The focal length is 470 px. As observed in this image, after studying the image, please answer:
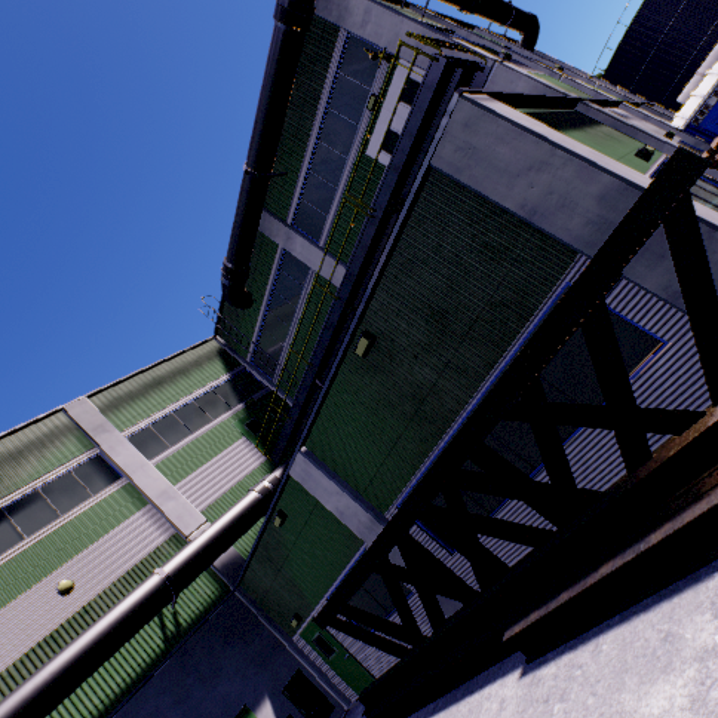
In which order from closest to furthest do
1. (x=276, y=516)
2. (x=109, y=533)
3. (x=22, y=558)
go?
(x=276, y=516) < (x=22, y=558) < (x=109, y=533)

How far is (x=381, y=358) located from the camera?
9.02 m

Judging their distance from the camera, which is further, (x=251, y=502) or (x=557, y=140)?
(x=251, y=502)

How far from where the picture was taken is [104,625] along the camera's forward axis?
42.9 feet

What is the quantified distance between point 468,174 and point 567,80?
1625 cm

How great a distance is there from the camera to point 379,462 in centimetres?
1018

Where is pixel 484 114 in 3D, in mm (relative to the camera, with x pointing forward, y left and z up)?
(6224, -1629, 3208)

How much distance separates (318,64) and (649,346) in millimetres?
14464

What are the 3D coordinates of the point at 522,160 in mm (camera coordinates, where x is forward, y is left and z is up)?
(6203, -2115, 2583)

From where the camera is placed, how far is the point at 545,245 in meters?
6.68

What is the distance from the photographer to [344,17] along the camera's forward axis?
572 inches

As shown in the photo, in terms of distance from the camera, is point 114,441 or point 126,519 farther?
point 114,441

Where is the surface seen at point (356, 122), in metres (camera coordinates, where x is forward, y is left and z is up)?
(16.03, 0.10, 8.10)

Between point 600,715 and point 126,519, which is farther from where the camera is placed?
point 126,519

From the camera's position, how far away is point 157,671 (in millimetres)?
13946

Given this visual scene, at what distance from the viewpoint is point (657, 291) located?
600 centimetres

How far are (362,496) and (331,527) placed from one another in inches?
69.9

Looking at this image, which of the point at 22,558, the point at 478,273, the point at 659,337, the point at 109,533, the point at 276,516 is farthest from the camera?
the point at 109,533

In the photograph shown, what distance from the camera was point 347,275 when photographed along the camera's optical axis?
14.5 meters

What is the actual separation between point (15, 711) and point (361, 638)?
27.7 feet

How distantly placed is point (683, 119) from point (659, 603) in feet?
40.3

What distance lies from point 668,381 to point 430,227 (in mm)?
3940

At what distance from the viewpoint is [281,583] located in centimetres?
1464
